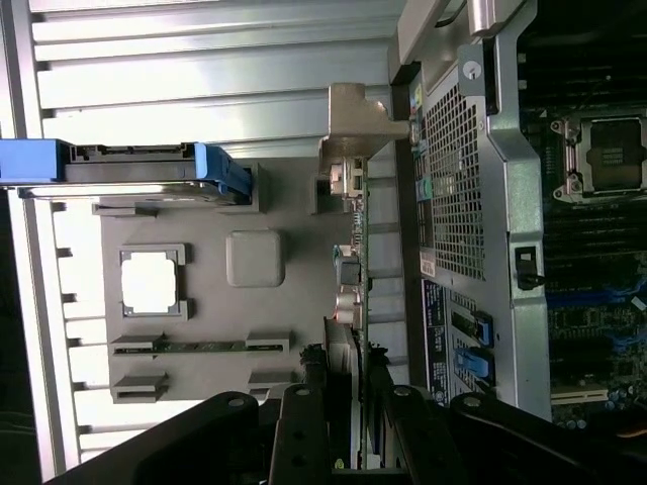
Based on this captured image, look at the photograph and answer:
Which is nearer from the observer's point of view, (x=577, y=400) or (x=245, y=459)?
(x=245, y=459)

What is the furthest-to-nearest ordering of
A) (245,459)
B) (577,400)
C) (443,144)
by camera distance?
1. (577,400)
2. (443,144)
3. (245,459)

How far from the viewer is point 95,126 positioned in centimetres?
34.1

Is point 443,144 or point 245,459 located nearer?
point 245,459

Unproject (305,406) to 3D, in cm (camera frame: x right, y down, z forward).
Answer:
(-0.4, 3.8, 9.6)

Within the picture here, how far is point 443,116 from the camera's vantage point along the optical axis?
25.2cm

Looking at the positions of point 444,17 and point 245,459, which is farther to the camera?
point 444,17

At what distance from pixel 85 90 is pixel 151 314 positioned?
0.201 m

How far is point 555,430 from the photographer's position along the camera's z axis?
0.282 feet

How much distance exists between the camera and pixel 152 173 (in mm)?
190

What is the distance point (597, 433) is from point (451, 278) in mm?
214

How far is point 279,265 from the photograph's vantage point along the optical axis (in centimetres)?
20.3

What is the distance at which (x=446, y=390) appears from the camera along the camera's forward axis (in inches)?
13.14

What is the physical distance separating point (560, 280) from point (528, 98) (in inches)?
6.02

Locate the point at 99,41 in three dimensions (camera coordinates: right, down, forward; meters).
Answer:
(-0.191, -0.176, 0.337)

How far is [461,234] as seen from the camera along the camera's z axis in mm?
238

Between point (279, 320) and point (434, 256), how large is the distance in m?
0.142

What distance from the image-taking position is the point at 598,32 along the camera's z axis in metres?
0.309

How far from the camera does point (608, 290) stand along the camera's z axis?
1.094 feet

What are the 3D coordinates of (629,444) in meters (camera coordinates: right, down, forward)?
(0.245, 0.157, 0.315)

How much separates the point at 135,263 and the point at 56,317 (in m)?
0.099

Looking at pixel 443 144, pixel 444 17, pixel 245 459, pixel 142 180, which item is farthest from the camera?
pixel 444 17

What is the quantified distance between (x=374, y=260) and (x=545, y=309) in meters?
0.177
